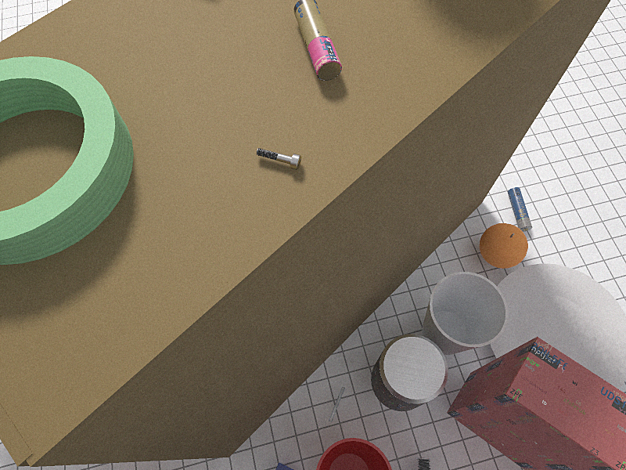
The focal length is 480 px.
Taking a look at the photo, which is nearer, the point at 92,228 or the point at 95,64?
the point at 92,228

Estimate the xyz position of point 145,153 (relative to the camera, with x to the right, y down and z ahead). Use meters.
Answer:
(-0.086, -0.042, 0.247)

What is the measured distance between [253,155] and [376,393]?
430mm

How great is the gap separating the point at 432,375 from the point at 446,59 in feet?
1.154

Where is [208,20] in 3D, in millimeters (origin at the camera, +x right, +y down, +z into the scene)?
(-62, -128, 285)

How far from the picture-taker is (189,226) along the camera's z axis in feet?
0.750

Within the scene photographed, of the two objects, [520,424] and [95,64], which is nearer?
[95,64]

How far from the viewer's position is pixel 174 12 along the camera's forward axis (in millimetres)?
289

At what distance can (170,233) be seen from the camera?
0.746ft

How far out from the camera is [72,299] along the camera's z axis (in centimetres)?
21.5

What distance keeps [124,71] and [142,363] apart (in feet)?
0.541

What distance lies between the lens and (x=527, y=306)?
25.54 inches

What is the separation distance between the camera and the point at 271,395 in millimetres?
496

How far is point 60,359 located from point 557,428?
378mm

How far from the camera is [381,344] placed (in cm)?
63.6

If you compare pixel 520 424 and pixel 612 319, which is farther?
pixel 612 319

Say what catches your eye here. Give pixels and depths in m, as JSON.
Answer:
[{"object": "plate", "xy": [565, 318], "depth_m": 0.641}, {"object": "can", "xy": [409, 373], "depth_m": 0.513}, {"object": "battery", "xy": [519, 209], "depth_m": 0.695}]

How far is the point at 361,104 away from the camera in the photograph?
0.257 m
